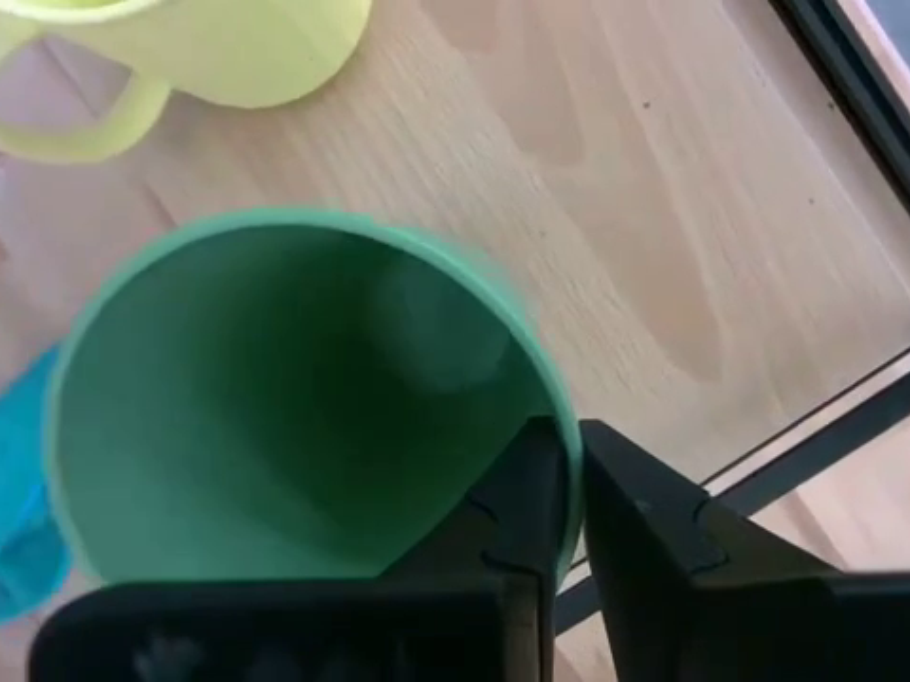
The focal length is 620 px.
Q1. how much do we shift the wrist sideways to center the fingers on the green cup
A1. left: 6.8 cm

Q2. How far forward until the jaws are level with the green cup?
A2. 5.3 cm

Q3. Which way is the yellow mug, left or right of the gripper jaws?
A3. left

Q4. In camera terms, does the TCP go up or down to point at the yellow mug?
A4. up

